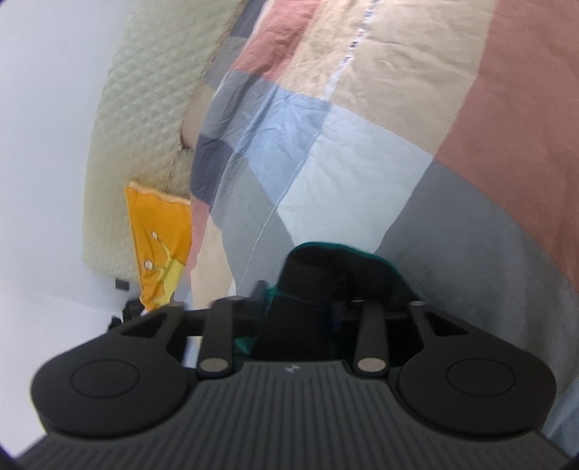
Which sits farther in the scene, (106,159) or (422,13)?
(106,159)

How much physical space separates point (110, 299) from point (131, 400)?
1.785 metres

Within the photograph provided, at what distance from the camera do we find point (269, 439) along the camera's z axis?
36 millimetres

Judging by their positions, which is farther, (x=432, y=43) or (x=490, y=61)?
(x=432, y=43)

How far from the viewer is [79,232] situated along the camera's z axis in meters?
1.025

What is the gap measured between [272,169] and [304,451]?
16.17 inches

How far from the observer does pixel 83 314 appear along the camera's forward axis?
1.251 metres

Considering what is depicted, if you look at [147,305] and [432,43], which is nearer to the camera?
[432,43]

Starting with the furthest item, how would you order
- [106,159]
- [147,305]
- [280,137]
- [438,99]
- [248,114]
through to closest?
[147,305] → [106,159] → [248,114] → [280,137] → [438,99]

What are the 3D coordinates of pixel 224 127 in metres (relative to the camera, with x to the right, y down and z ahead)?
(-0.158, -0.216, 0.571)

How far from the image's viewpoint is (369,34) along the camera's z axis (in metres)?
0.288

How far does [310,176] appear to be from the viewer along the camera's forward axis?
1.088ft

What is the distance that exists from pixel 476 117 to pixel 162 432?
23.4cm

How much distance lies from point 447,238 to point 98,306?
1897mm

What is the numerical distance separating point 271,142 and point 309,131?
0.109 metres

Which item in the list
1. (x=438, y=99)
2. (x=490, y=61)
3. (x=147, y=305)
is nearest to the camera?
(x=490, y=61)

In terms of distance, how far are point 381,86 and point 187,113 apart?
2.407ft

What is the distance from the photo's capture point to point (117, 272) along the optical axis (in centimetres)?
112.8

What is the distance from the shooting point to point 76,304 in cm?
126.5

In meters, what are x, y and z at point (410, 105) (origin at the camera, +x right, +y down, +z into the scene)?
(0.108, -0.110, 0.218)

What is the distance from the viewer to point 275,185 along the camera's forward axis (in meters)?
0.402

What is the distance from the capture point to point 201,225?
2.181ft

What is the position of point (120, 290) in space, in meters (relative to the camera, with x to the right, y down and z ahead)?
(-1.048, 0.407, 1.337)
